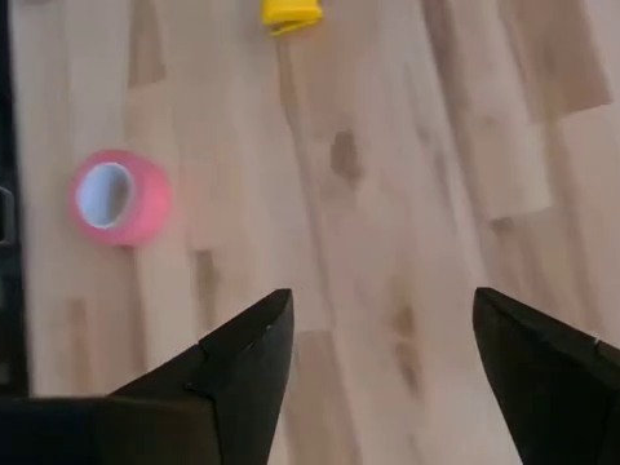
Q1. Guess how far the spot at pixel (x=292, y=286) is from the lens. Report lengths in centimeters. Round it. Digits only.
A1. 26

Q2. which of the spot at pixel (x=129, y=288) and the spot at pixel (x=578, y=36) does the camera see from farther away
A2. spot at pixel (x=129, y=288)

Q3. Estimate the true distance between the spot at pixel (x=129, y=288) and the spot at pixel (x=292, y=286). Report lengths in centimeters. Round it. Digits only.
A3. 12

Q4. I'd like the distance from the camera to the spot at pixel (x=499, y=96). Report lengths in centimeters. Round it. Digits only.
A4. 23

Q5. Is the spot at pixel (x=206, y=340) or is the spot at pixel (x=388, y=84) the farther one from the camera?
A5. spot at pixel (x=388, y=84)

